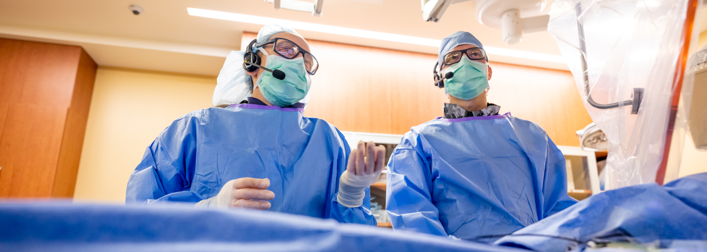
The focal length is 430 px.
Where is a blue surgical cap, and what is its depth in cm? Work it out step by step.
Location: (457, 42)
Edge pixels: (440, 49), (475, 36)
Span in pixels = √((475 − 440)² + (49 − 36)²) = 37 px
Real span ≈ 13.4 cm
Depth = focal length × real span / span in pixels = 430 × 13.4 / 37 = 155.7 cm
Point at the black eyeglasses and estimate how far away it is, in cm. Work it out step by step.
Location: (293, 52)
Edge pixels: (268, 40), (318, 66)
Span in pixels = √((318 − 268)² + (66 − 40)²) = 56 px
Real span ≈ 18.0 cm
Depth = focal length × real span / span in pixels = 430 × 18.0 / 56 = 138.2 cm
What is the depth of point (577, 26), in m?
1.029
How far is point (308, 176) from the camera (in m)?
1.151
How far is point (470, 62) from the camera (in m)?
1.473
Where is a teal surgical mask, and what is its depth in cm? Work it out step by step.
Location: (285, 85)
Edge pixels: (266, 99), (304, 61)
Span in pixels = √((304 − 266)² + (99 − 61)²) = 54 px
Real span ≈ 16.4 cm
Depth = focal length × real span / span in pixels = 430 × 16.4 / 54 = 130.6 cm
